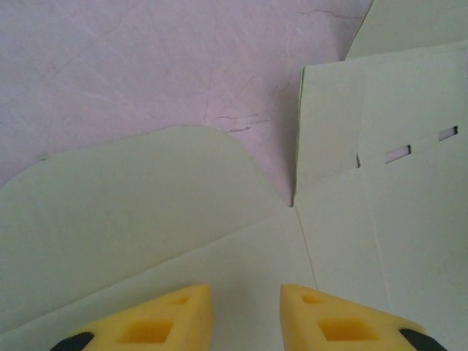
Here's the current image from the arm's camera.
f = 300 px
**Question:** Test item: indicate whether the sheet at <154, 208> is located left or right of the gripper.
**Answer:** Left.

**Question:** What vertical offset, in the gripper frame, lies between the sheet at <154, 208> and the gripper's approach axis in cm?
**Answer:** Up: 2.7 centimetres.

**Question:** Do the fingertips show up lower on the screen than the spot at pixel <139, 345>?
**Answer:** No.

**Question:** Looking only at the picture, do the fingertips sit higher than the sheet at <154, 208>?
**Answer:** No.

